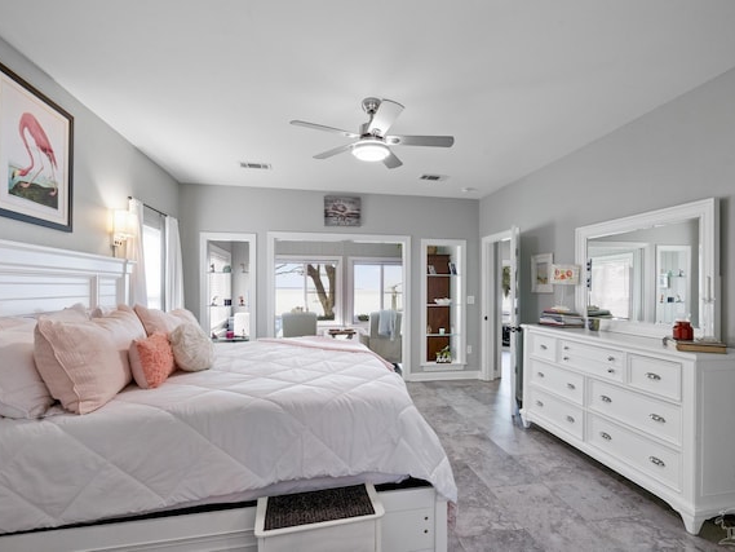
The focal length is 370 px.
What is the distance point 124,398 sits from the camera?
1727 mm

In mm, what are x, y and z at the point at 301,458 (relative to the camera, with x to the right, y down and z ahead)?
(-289, 804, 1655)

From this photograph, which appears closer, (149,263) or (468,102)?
(468,102)

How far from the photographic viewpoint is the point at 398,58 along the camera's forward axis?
216 cm

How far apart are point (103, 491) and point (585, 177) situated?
4067 millimetres

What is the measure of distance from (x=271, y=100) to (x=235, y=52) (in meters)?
0.54

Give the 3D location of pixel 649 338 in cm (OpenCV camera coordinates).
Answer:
(212, 47, 277)

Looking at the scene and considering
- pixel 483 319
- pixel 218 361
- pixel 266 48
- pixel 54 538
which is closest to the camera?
pixel 54 538

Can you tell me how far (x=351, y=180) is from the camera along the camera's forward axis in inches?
185

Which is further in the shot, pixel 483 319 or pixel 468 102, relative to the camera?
pixel 483 319

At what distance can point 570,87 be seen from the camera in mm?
2451

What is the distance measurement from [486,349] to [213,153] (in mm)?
4367

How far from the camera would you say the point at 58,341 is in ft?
5.24

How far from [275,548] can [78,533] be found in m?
0.78

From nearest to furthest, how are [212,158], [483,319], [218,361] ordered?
[218,361], [212,158], [483,319]

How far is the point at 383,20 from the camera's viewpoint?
186cm

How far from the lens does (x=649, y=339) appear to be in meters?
2.72

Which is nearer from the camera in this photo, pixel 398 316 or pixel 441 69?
pixel 441 69

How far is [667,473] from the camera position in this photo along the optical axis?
220 centimetres

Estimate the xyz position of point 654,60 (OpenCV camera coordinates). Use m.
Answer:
(1.67, -1.26, 2.15)

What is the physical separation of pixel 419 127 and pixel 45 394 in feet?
9.54

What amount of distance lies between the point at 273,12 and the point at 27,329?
6.44ft

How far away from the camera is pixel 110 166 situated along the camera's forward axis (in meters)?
3.20
